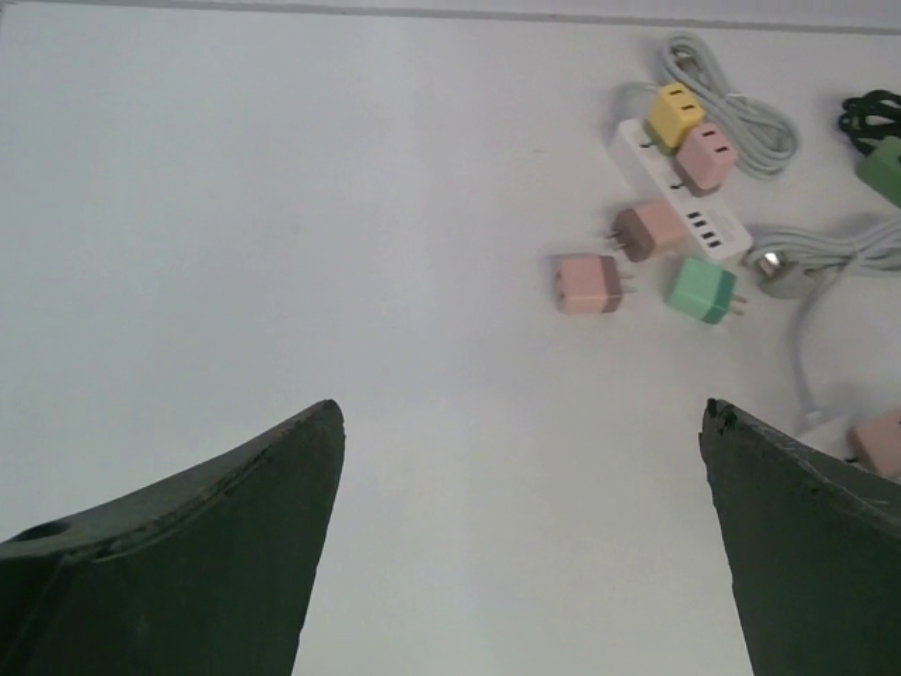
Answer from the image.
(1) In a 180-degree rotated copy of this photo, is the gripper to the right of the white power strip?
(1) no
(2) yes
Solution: 2
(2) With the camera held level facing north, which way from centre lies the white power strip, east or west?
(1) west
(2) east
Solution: 2
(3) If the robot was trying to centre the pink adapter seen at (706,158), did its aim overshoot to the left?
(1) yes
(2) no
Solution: 1
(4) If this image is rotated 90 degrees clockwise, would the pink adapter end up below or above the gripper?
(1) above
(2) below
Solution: 2
